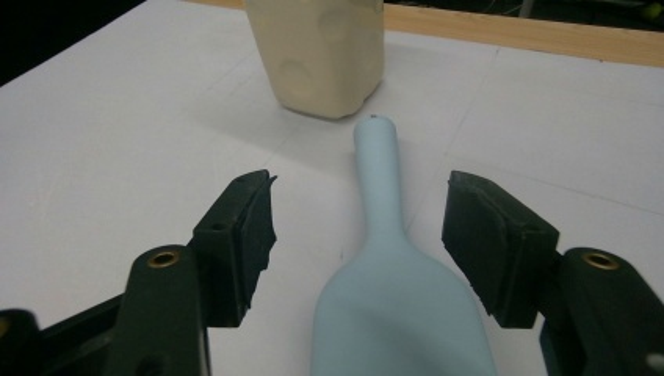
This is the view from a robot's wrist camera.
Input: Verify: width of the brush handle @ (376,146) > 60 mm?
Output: nope
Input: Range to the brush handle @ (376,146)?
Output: Estimated at 8.6 in.
